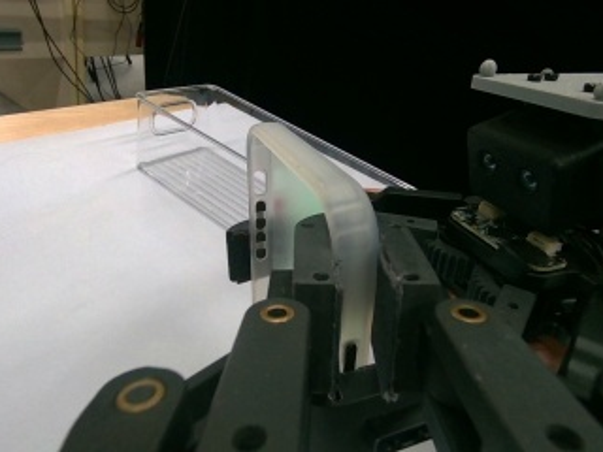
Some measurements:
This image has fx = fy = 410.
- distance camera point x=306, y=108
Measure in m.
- 1.225 m
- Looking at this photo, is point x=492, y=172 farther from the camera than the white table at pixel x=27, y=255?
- no
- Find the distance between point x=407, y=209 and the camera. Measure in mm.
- 182 mm
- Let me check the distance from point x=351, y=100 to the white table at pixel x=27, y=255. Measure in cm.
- 98.4 cm
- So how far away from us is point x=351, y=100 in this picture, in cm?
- 113.2 cm
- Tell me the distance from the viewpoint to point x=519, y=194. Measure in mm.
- 146 mm
